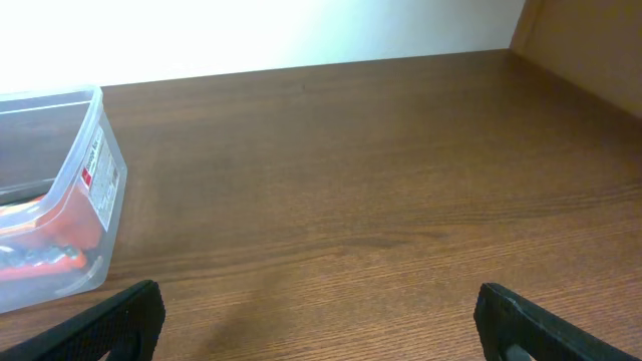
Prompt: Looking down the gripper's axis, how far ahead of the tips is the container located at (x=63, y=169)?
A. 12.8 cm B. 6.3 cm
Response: A

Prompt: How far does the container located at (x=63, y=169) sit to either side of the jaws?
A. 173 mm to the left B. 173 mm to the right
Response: A

